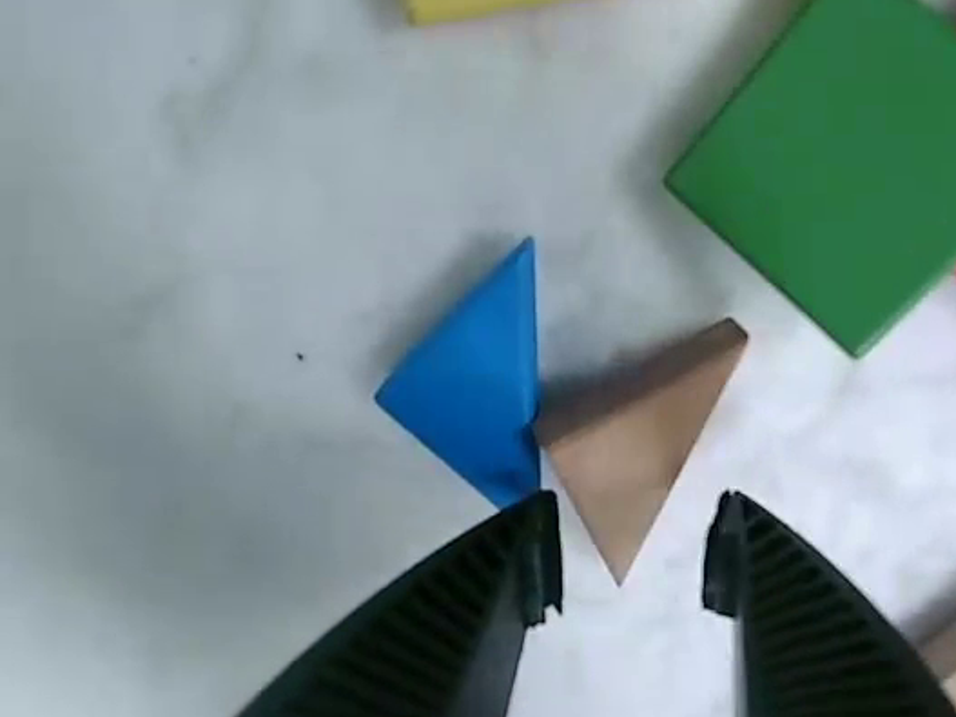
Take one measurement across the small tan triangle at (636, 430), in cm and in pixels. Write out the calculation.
Actual span ≈ 2.5 cm
Edges: (564, 392), (688, 458)
Span in pixels = √((688 - 564)² + (458 - 392)²) = 140 px
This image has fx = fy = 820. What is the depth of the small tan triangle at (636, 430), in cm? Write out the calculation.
Distance from the camera = focal length · actual span / span in pixels = 820 · 2.5 / 140 = 14.6 cm
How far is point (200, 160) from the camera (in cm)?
13.1
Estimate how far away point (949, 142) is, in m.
0.113
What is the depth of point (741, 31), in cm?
12.0
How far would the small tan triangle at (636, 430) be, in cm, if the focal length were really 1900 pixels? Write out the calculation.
Distance from the camera = focal length · actual span / span in pixels = 1900 · 2.5 / 140 = 33.9 cm
